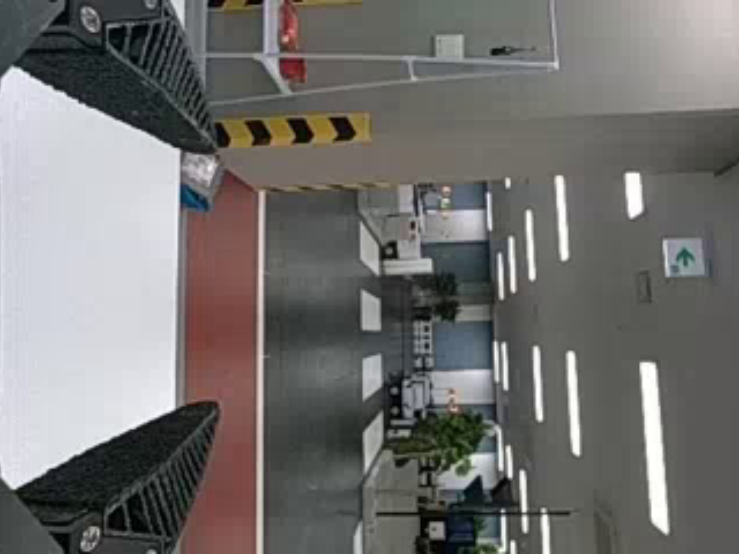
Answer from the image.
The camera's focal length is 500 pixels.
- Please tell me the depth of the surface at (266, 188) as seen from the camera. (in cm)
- 300 centimetres
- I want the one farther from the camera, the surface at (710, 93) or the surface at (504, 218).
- the surface at (504, 218)
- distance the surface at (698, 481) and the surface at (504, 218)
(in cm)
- 787 centimetres
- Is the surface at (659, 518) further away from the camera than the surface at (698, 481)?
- yes
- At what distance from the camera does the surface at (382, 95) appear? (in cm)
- 217 centimetres
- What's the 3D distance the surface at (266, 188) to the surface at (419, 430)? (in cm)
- 694 centimetres
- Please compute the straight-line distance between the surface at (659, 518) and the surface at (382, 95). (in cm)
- 361 centimetres
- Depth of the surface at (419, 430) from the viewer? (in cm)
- 894 centimetres
